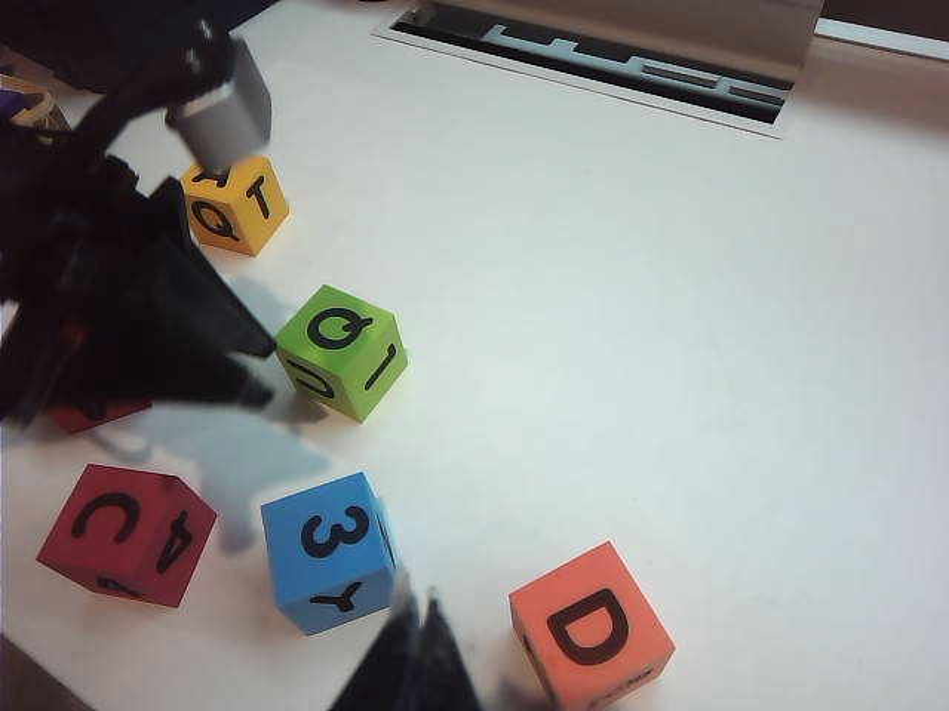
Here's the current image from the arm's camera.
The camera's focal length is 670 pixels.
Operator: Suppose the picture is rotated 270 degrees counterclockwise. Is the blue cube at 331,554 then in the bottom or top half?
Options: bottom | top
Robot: top
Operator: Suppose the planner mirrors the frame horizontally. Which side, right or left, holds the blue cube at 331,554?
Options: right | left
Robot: right
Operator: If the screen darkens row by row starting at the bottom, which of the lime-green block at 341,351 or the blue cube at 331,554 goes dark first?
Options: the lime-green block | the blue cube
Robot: the blue cube
